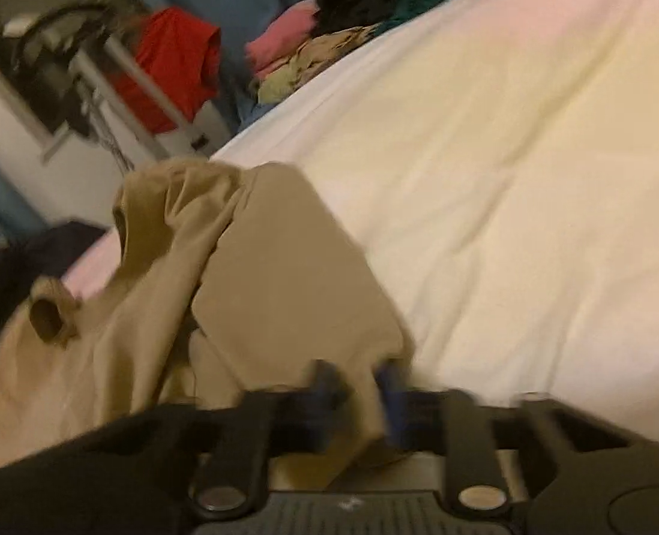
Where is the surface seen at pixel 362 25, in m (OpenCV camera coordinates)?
(0.076, -0.599, 0.993)

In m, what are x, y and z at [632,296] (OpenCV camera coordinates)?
(0.107, 0.010, 0.133)

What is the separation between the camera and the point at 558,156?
0.654 ft

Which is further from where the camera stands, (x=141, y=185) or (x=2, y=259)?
(x=2, y=259)

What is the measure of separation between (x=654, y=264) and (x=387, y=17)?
1018 millimetres

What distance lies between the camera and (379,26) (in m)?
0.933

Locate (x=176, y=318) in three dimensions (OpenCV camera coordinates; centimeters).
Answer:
(-7.9, 2.6, 22.0)

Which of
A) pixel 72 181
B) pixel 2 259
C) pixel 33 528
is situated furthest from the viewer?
pixel 72 181

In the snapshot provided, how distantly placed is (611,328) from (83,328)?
40.1 centimetres

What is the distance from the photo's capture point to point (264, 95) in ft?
3.835

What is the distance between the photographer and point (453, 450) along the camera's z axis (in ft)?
0.235

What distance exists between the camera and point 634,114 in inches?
7.27

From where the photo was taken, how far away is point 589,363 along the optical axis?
12.9 centimetres

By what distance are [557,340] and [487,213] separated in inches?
3.19

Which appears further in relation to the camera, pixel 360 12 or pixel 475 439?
pixel 360 12

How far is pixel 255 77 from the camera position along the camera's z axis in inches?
47.23

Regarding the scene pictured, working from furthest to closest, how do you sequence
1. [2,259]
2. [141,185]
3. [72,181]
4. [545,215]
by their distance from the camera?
1. [72,181]
2. [2,259]
3. [141,185]
4. [545,215]

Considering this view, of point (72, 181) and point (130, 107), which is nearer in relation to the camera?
point (130, 107)

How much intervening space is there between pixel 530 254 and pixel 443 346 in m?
0.054

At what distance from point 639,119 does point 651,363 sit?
0.137 m

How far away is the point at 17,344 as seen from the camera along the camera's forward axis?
1.293 ft

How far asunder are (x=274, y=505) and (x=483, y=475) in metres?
0.033

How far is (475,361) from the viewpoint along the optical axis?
6.16 inches
